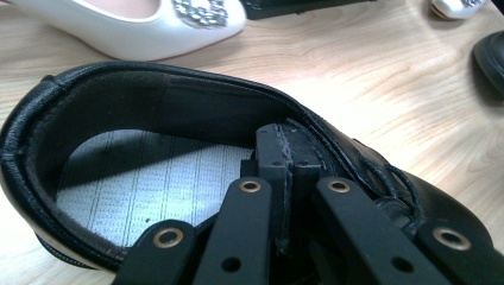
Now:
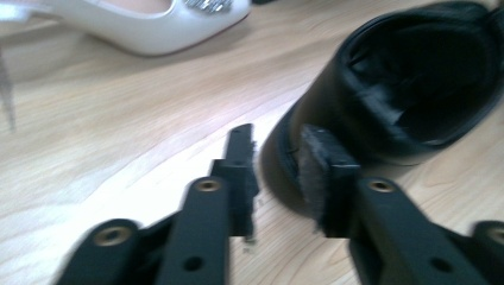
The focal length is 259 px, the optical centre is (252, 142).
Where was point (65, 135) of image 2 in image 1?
hidden
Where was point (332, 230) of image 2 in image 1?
on the gripper
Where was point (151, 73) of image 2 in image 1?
hidden
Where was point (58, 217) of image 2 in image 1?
out of view
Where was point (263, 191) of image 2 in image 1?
hidden
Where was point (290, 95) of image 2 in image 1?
hidden
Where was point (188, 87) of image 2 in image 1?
hidden
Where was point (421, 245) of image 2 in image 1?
on the gripper
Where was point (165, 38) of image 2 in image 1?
[148, 45]
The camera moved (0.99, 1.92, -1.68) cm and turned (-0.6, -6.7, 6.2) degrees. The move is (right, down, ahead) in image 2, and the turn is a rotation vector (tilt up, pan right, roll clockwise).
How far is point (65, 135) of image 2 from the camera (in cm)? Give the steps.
Same point in image 1: hidden, so can't triangulate
Depth ~ 17.6 cm
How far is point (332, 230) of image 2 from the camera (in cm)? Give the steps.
Same point in image 1: it moves with the camera, so can't triangulate
Depth ~ 8.3 cm
